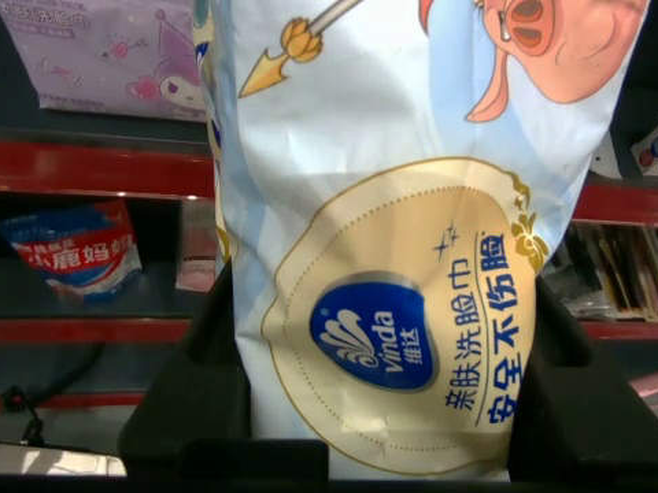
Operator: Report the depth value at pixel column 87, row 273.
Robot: Roughly 64.4 cm.
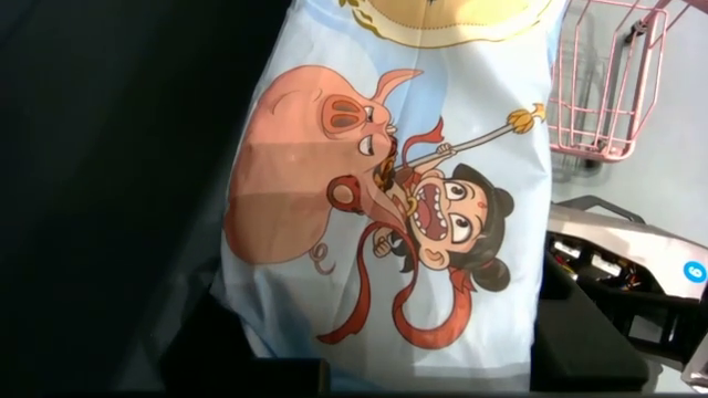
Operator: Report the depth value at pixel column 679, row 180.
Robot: Roughly 88.9 cm.
